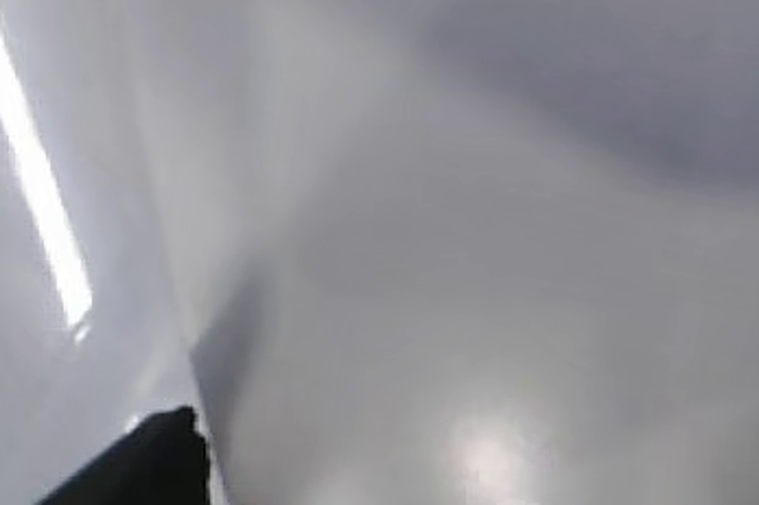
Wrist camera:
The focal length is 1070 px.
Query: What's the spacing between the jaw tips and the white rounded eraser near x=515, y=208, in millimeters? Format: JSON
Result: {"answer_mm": 37}
